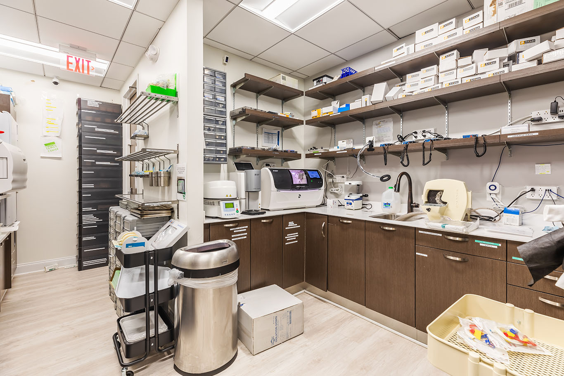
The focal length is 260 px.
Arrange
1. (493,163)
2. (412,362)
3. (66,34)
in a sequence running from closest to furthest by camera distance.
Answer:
1. (412,362)
2. (493,163)
3. (66,34)

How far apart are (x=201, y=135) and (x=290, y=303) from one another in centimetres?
159

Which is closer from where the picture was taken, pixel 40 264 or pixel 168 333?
pixel 168 333

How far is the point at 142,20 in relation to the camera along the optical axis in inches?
97.7

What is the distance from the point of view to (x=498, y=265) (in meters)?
1.68

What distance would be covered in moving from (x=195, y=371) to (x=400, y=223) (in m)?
1.83

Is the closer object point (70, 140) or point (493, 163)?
point (493, 163)

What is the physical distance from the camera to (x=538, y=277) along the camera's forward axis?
27.4 inches

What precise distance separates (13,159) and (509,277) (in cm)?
380

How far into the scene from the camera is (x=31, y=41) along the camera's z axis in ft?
9.15

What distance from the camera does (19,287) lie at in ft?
10.1

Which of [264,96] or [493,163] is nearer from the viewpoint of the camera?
[493,163]

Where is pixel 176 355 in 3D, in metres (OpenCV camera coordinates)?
(-0.71, 1.14, 1.78)

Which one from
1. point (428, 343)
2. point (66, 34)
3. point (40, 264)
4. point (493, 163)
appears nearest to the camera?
point (428, 343)

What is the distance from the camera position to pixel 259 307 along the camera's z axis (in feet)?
6.86

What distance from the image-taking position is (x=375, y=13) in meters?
2.45

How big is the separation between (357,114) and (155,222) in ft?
7.81

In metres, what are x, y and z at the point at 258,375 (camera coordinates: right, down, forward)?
(-0.16, 1.23, 1.72)

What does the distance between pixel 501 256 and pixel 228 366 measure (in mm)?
1937

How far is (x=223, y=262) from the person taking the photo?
1741 millimetres

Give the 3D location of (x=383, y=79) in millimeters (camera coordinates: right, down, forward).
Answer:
(1128, -1213, 2918)

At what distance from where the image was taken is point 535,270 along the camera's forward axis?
2.28ft

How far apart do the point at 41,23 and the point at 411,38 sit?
3.68 m
